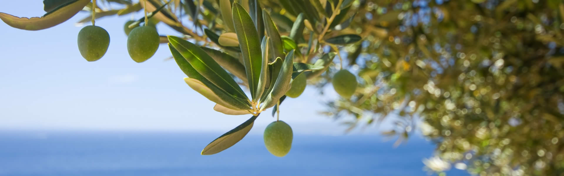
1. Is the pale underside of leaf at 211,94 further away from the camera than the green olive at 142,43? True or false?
False
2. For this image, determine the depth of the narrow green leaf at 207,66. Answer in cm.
29.4 cm
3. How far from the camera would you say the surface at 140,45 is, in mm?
329 mm
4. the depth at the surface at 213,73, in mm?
298 mm
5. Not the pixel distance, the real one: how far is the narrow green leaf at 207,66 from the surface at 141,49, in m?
0.060 m
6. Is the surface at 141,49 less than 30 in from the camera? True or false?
True
